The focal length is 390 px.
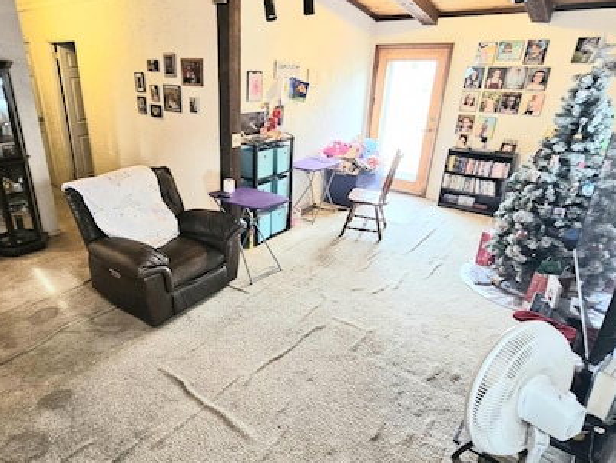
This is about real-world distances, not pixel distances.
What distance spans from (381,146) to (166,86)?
3444mm

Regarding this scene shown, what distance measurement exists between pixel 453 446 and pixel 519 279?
1.95m

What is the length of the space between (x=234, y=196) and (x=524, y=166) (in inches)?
95.7

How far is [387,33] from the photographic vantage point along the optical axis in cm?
560

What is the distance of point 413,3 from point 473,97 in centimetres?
142

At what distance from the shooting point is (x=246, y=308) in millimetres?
2968

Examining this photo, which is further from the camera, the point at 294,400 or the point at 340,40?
the point at 340,40

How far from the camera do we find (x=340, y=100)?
5391mm

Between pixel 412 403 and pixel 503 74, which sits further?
pixel 503 74

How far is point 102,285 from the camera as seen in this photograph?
2823 mm

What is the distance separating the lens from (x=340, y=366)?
2.47 meters

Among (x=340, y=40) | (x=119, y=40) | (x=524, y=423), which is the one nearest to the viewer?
(x=524, y=423)

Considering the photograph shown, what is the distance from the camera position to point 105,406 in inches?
77.5

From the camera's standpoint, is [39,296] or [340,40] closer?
[39,296]

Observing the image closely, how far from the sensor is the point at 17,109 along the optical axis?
11.0ft

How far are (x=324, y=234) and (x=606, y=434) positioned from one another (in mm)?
2977

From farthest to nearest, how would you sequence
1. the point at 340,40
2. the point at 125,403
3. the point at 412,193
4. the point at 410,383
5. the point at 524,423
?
the point at 412,193
the point at 340,40
the point at 410,383
the point at 125,403
the point at 524,423

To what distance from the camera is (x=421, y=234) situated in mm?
4686

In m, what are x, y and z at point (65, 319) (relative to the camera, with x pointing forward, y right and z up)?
(2.60, -1.74, -0.63)

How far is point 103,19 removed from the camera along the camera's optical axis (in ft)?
13.4

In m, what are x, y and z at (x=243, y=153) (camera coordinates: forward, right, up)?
(3.90, -0.67, 0.78)

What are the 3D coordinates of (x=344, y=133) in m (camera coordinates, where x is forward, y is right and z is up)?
(5.70, 0.48, 1.39)

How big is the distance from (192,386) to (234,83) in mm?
2591
